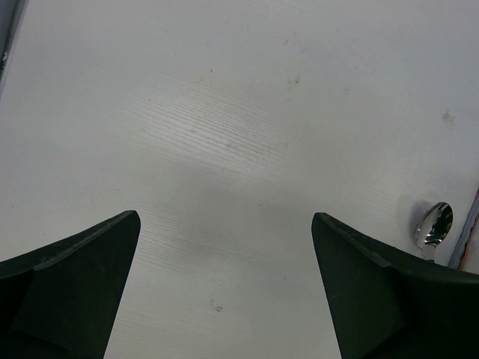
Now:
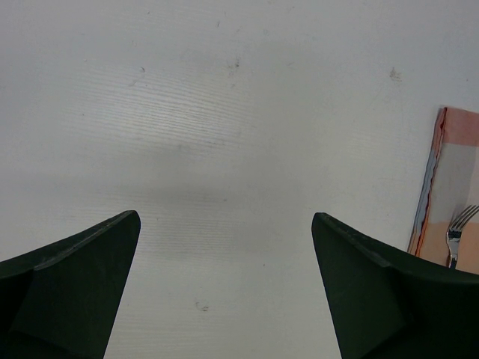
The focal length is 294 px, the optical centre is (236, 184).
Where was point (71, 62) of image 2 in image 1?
[150, 53]
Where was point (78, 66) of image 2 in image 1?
[156, 57]
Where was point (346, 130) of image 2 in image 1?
[390, 162]
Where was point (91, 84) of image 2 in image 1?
[163, 74]
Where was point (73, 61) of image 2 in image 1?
[152, 52]
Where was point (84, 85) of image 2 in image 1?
[156, 75]
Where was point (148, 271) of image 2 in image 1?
[174, 258]
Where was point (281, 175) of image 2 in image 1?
[318, 192]
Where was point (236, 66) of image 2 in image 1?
[296, 82]
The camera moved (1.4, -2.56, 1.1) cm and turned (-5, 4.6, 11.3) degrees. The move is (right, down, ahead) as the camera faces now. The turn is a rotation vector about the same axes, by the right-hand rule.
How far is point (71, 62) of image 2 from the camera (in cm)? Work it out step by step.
Match in image 1: (150, 53)
Lens distortion: small
Corrected for the turn = (150, 53) rotated by (5, -4.6, -11.3) degrees = (91, 40)
Parallax in y = 40 - 62 = -22 px
Pixels from centre = 40 - 184 = -144 px
Depth = (focal length × move down - pixels from centre × move ahead) / parallax = (294 × (-2.56) - (-144) × 1.1) / (-22) = (-752.64 - (-158.4)) / (-22) = -594.24 / (-22) = 27.0 cm
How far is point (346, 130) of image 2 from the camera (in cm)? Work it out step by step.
Match in image 1: (390, 162)
Lens distortion: small
Corrected for the turn = (390, 162) rotated by (5, -4.6, -11.3) degrees = (354, 110)
Parallax in y = 110 - 130 = -20 px
Pixels from centre = 110 - 184 = -74 px
Depth = (focal length × move down - pixels from centre × move ahead) / parallax = (294 × (-2.56) - (-74) × 1.1) / (-20) = (-752.64 - (-81.4)) / (-20) = -671.24 / (-20) = 33.6 cm
